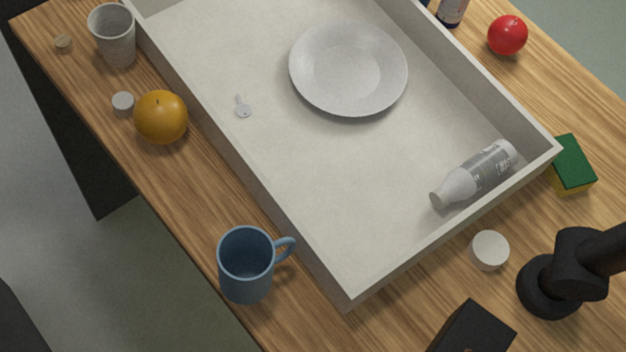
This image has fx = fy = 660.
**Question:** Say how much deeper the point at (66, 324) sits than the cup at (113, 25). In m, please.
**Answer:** 0.686

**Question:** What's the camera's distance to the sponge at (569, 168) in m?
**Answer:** 1.007

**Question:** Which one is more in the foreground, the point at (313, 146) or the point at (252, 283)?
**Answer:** point at (252, 283)

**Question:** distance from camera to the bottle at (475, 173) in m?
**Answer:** 0.968

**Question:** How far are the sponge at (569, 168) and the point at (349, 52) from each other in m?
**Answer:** 0.393

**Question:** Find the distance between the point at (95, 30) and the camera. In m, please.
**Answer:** 1.011

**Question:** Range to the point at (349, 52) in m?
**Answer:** 1.101

